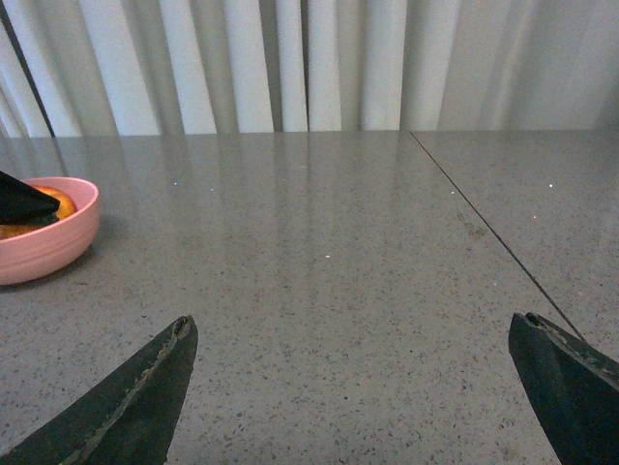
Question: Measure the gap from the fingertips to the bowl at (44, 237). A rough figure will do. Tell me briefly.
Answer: 28cm, roughly.

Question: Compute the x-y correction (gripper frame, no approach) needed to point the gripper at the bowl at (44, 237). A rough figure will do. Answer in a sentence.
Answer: Move 21cm to the left and 7cm down.

